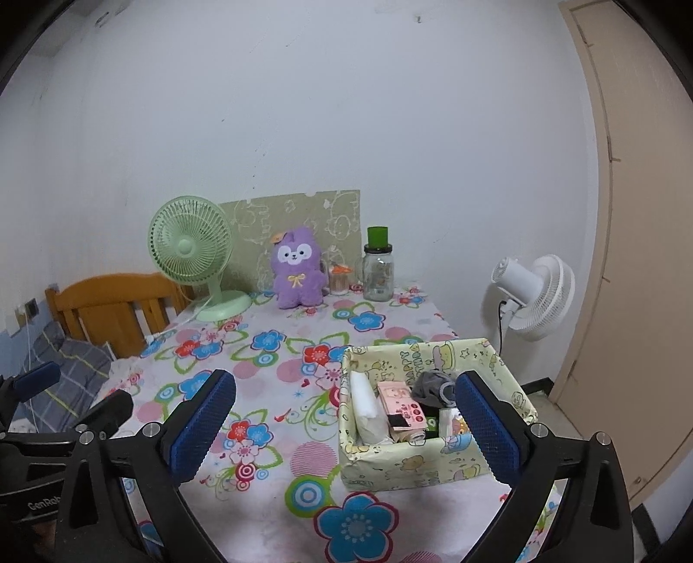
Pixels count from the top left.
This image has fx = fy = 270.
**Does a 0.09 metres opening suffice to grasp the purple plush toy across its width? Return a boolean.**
false

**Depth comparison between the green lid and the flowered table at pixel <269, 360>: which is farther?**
green lid

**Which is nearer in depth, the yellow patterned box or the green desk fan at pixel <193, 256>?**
yellow patterned box

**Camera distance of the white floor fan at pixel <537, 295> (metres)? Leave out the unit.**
0.646

